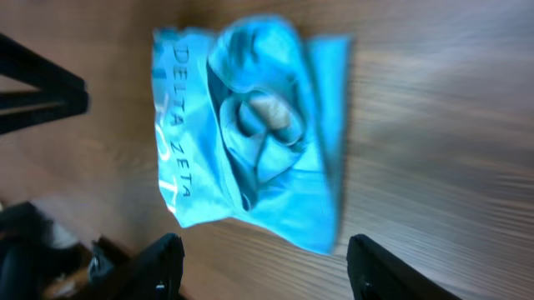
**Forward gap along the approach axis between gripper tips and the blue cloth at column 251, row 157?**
Estimated 0.121 m.

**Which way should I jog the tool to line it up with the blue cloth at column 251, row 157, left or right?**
Left for the blue cloth at column 251, row 157.

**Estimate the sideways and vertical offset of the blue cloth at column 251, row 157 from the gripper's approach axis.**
You'd move 0.011 m left and 0.025 m down.

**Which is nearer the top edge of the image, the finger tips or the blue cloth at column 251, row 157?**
The blue cloth at column 251, row 157 is closer to the top edge than the finger tips.

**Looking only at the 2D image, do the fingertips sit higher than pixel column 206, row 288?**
Yes.

